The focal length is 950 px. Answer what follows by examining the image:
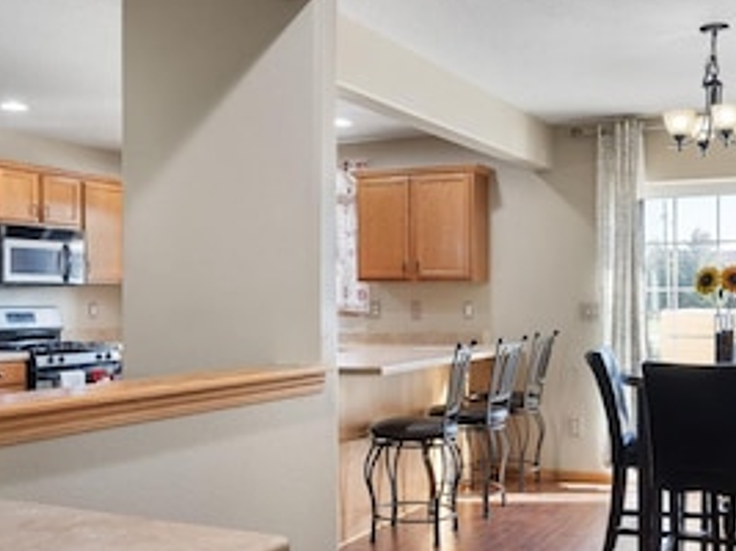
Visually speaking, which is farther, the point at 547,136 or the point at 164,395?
the point at 547,136

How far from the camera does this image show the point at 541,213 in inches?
254

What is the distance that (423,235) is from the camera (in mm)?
6549

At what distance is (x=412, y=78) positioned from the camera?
457 centimetres

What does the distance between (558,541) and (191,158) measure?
9.49ft

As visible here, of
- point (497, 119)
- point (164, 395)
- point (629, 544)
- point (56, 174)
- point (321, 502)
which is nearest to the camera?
point (164, 395)

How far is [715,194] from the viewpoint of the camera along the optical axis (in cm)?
604

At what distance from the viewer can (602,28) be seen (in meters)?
4.16

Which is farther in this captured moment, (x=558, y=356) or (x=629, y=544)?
(x=558, y=356)

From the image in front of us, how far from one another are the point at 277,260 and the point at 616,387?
2034 mm

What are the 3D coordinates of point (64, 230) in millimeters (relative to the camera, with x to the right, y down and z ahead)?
(-2035, -300, 6548)

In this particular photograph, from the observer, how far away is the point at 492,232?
6.60 meters

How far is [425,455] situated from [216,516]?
280 centimetres

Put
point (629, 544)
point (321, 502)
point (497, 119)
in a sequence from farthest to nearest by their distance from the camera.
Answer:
point (497, 119) → point (629, 544) → point (321, 502)

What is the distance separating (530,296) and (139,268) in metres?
3.96

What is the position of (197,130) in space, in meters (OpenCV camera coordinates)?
(-0.50, -0.43, 2.88)

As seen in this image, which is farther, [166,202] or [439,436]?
[439,436]

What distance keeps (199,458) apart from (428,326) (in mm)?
4620

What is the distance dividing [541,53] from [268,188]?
2293 millimetres

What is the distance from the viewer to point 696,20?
13.2 ft

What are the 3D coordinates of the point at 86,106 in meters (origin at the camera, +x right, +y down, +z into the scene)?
(-1.67, -1.00, 5.81)

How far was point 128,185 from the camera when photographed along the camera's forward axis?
2.99 metres

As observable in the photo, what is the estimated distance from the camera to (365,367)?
4.68 metres
